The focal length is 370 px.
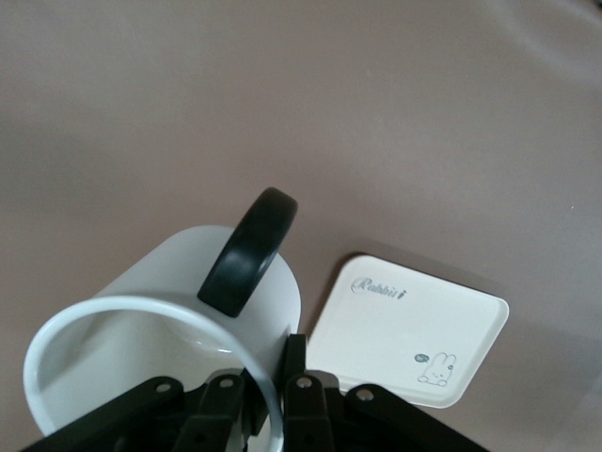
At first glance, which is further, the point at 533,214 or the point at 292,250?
the point at 533,214

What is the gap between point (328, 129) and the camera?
44.8 centimetres

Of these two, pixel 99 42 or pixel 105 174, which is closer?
pixel 99 42

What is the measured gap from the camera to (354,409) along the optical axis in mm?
106

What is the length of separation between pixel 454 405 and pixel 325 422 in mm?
670

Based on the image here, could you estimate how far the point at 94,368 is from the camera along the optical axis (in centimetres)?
16.5

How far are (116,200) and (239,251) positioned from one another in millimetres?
370

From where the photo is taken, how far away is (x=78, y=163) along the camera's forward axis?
40.4 centimetres

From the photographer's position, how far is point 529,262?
1.897 ft

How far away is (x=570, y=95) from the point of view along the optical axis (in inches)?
19.62

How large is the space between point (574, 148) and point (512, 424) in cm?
52.1

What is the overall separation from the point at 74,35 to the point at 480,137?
0.49 meters

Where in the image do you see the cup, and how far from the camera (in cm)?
(179, 311), 11.2 cm

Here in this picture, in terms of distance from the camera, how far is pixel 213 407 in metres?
0.10

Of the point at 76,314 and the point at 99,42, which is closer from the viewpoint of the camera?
the point at 76,314

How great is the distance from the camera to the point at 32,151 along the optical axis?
392 millimetres

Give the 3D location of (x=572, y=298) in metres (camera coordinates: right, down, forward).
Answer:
(0.463, 0.119, 0.623)

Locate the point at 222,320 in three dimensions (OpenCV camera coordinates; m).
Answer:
(-0.027, 0.030, 0.119)
